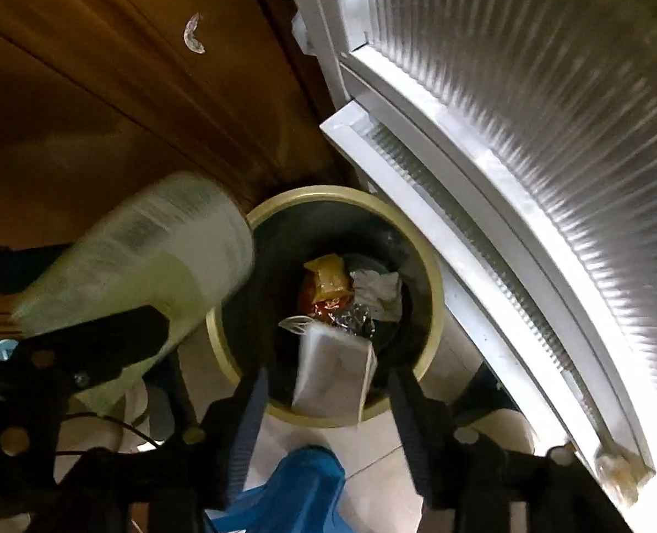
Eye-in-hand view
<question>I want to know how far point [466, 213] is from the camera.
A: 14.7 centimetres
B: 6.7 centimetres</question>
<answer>A</answer>
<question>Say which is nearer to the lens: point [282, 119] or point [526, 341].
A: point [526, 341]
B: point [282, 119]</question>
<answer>A</answer>
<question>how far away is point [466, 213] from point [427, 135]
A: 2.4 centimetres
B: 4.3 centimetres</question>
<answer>B</answer>
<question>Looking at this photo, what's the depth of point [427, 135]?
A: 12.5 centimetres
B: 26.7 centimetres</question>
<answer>A</answer>
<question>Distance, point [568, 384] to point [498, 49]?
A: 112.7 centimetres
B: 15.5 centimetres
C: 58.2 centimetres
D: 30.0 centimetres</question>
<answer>B</answer>
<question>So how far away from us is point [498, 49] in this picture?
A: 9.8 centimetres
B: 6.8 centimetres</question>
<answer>B</answer>
